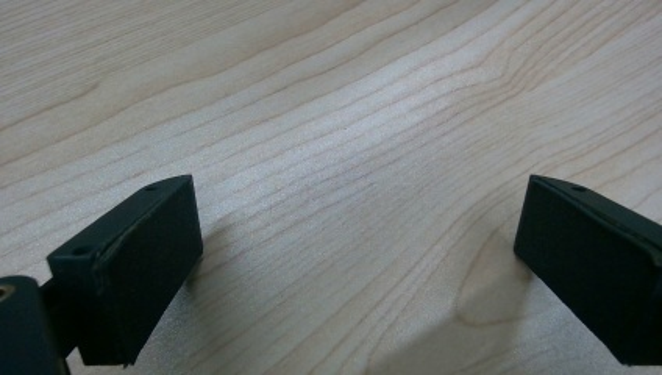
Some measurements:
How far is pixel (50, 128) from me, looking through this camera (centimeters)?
13.1 centimeters
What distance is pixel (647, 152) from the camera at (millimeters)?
129 millimeters
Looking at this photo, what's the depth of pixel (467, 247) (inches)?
4.5 inches
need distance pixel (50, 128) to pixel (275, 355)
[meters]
0.122 meters
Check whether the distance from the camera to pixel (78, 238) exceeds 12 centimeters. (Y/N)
N
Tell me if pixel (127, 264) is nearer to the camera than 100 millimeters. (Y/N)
Y
